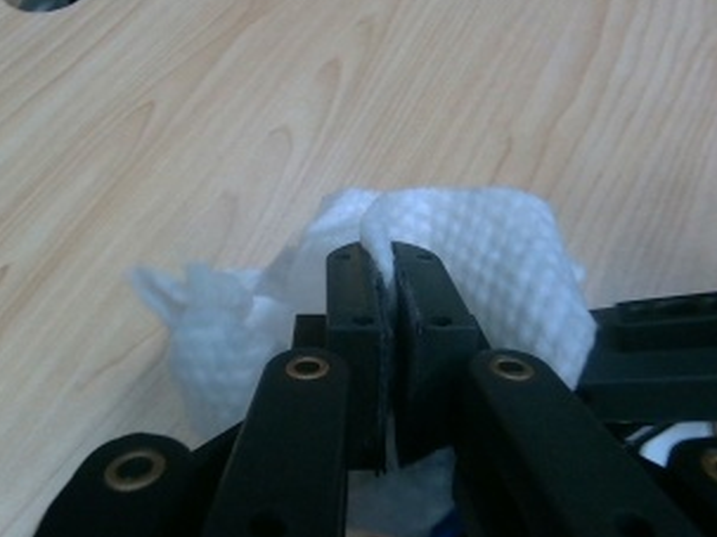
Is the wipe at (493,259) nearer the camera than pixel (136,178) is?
yes
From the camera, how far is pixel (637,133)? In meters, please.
around 0.249 m
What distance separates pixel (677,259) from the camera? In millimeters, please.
around 221 mm
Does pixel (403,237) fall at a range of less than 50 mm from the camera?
no
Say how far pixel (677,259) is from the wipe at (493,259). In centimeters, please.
around 15.8 cm
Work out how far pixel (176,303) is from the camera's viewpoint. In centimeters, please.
around 19.0 cm
